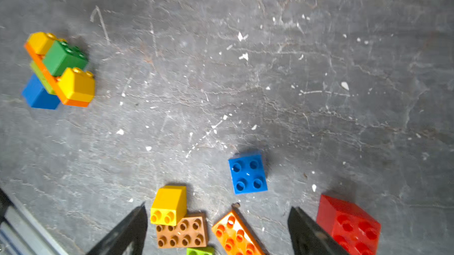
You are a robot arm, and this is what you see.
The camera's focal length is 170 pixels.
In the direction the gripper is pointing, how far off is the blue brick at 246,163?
About 2.7 in along the axis.
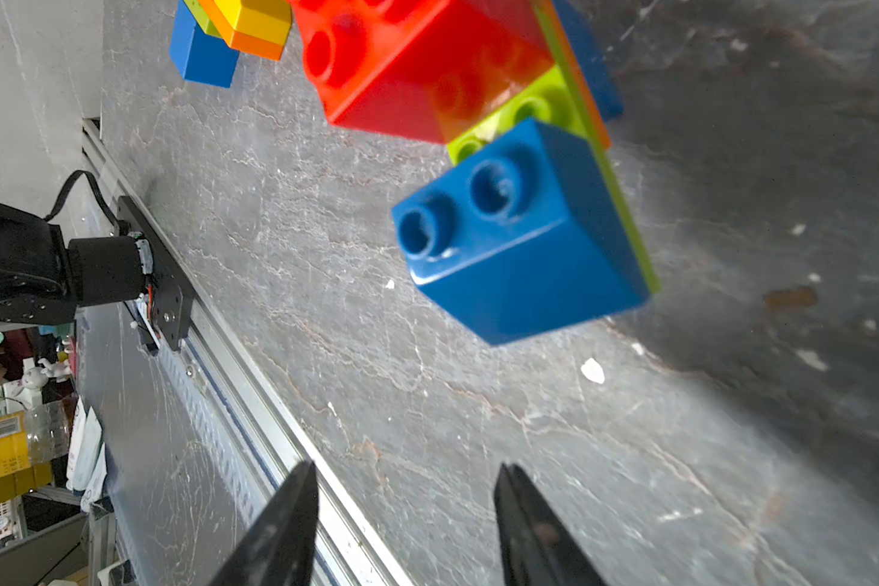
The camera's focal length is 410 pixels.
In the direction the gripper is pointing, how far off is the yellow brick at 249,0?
About 7.5 in along the axis.
